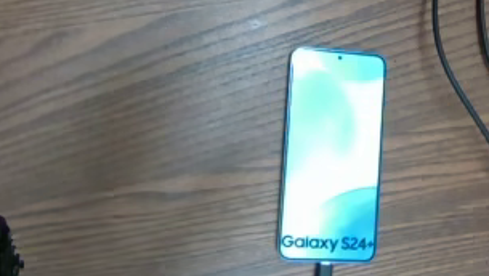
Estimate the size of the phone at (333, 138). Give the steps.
Physical span ≈ 15.7 cm
Edges: (325, 261), (340, 51)
Apparent span = √((340 - 325)² + (261 - 51)²) = 211 px
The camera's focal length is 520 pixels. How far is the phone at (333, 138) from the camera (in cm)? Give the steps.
Distance from the camera = focal length × physical span / apparent span = 520 × 15.7 / 211 = 38.7 cm
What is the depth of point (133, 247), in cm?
37.5
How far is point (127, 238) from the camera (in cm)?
37.4
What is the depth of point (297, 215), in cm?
38.8
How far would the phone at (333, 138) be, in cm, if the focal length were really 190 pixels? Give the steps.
Distance from the camera = focal length × physical span / apparent span = 190 × 15.7 / 211 = 14.1 cm
